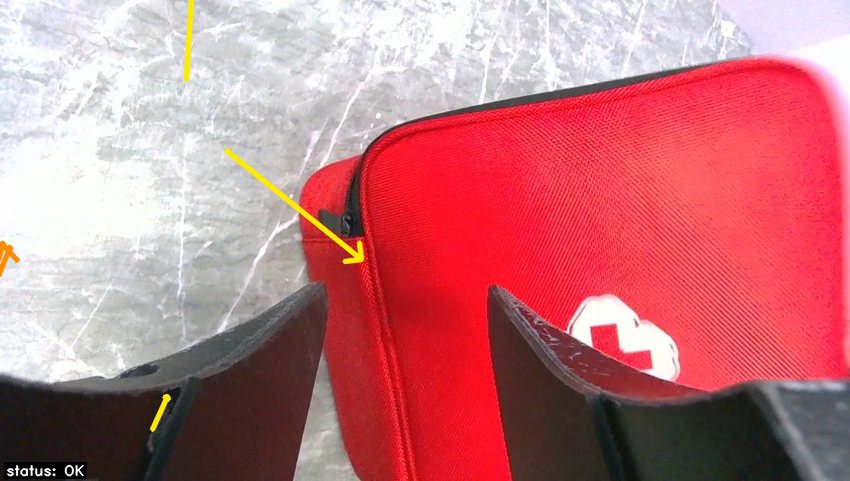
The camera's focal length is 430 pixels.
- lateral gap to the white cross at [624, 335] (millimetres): right by 117
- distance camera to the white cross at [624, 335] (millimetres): 240
